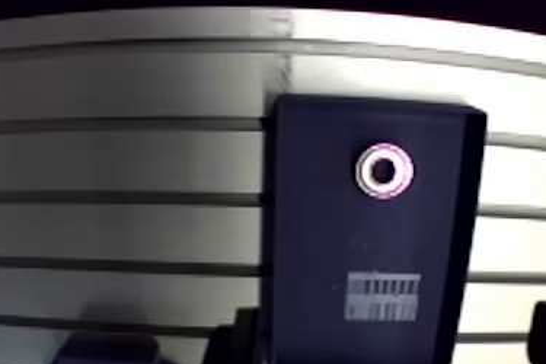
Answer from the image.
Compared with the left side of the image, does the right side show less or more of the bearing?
More

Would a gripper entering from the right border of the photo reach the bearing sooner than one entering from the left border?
Yes

